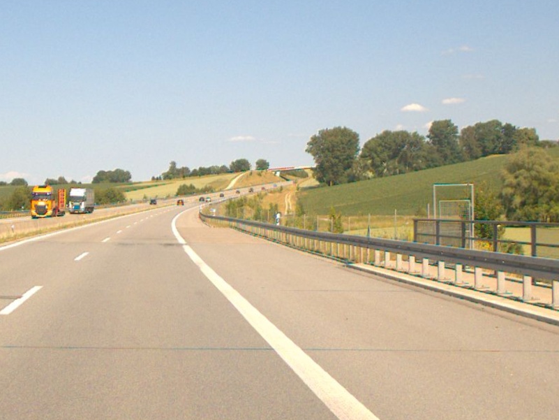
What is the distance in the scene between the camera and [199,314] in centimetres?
1662

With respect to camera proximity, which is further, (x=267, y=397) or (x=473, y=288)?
(x=473, y=288)

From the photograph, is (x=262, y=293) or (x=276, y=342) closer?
(x=276, y=342)

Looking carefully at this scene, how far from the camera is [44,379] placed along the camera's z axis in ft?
33.0

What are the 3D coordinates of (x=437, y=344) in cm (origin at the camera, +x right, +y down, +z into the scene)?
(181, 148, 1329)

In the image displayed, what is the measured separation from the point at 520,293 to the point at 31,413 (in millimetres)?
12882

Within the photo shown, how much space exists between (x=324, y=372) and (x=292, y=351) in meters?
1.50

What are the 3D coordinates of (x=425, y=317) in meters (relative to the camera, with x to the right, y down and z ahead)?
(2.09, 1.49, 16.63)

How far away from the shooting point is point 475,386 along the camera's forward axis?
33.7ft

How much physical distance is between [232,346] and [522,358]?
3.15 metres

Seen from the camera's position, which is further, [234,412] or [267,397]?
[267,397]

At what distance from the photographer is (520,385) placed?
33.8 ft

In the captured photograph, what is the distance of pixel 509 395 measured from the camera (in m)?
9.77

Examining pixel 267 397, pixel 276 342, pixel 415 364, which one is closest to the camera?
pixel 267 397

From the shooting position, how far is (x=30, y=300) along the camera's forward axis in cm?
1879

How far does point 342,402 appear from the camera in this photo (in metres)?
9.18

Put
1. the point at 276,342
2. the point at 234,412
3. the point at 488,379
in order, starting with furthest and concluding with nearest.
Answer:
the point at 276,342, the point at 488,379, the point at 234,412

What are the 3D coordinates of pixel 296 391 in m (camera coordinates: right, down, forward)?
(0.14, 1.49, 9.76)

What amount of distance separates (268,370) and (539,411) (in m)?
2.89

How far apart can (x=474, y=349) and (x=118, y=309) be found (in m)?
6.39

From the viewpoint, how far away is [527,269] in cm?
1842

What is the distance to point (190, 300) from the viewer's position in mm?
18955

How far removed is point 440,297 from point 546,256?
2436 millimetres
